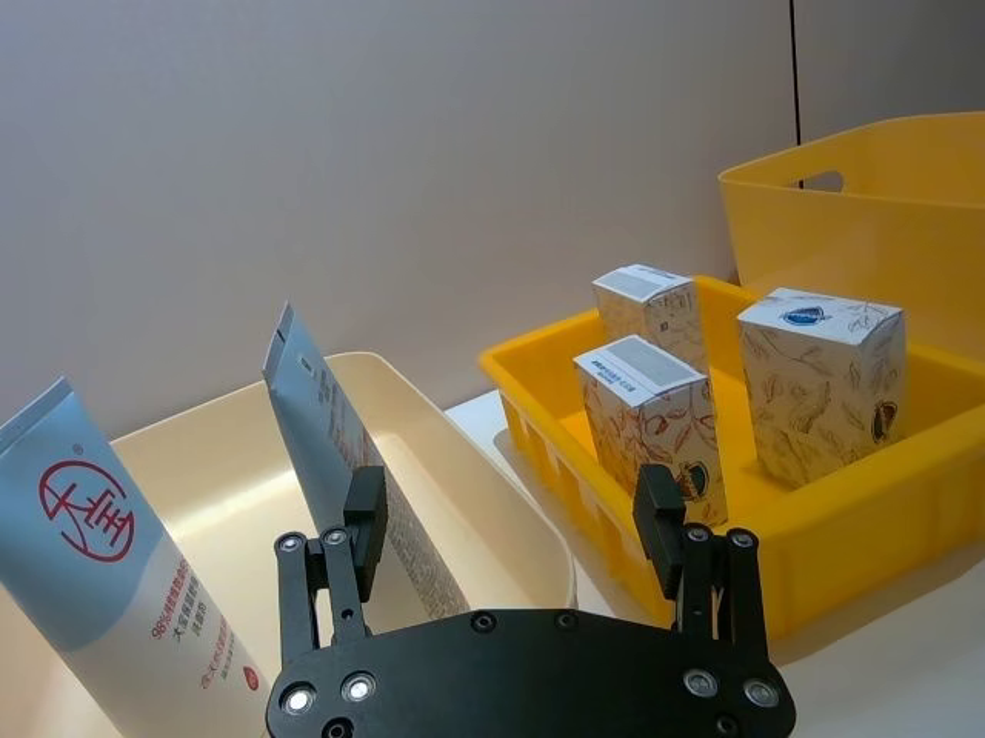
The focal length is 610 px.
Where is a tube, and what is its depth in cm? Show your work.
Pixel: (94, 568)
Opposite edges: (44, 634), (176, 546)
Size in pixels = √((176 − 44)² + (634 − 546)²) = 159 px
Physical size ≈ 5.3 cm
Depth = focal length × physical size ÷ size in pixels = 610 × 5.3 ÷ 159 = 20.3 cm
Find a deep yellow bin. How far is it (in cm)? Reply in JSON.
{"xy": [839, 534], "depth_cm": 23.0}
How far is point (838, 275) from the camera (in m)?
0.415
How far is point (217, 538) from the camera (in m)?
0.420
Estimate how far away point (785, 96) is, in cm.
54.7
